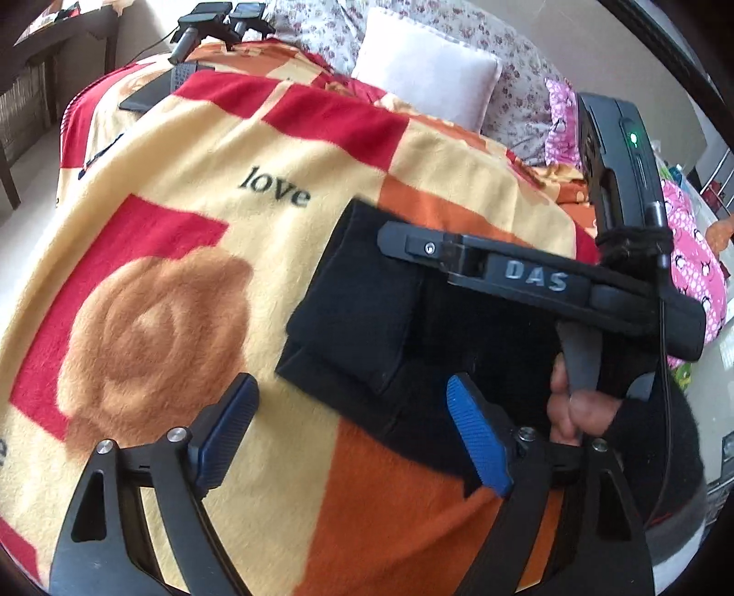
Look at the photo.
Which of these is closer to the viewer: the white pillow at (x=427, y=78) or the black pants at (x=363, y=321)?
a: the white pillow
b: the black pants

b

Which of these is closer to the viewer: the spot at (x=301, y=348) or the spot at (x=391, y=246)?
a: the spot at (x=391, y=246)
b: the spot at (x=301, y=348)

b

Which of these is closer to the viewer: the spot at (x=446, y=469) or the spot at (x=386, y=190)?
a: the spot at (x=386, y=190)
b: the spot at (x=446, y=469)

b

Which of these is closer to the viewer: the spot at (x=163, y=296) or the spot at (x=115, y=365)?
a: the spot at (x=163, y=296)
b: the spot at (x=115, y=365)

b

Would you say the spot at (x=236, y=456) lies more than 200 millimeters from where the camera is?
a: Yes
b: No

b

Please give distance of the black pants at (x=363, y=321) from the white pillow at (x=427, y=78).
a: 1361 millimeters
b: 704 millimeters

b

